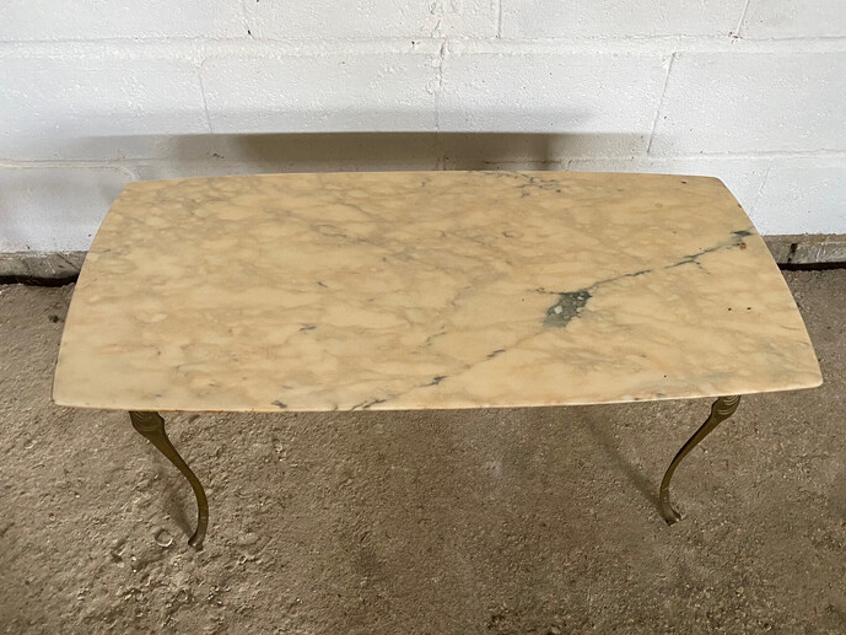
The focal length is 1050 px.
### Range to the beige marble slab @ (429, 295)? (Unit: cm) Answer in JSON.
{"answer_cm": 131.7}

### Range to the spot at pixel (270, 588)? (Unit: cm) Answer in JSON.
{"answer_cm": 150.9}

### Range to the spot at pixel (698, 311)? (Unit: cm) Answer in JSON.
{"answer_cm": 130.5}

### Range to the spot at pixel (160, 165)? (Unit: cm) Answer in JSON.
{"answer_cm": 170.4}

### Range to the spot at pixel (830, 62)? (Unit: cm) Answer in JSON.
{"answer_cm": 162.1}

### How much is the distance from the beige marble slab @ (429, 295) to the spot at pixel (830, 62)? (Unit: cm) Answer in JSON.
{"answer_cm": 78.0}

